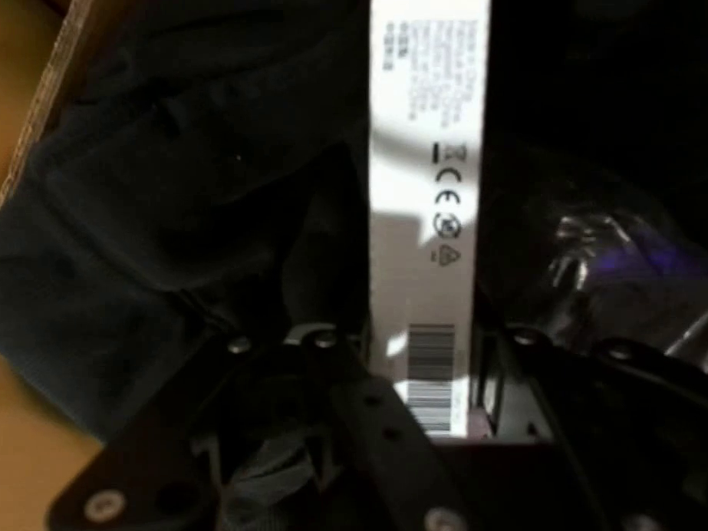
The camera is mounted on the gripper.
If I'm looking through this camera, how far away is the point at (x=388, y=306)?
13.9 cm.
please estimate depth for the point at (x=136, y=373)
18.6 cm.
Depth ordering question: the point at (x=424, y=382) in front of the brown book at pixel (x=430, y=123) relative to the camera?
Nope.
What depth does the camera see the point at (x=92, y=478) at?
8.3 cm.
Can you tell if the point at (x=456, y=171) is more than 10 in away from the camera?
Nope.
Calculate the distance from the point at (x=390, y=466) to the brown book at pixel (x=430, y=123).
7.4 cm.
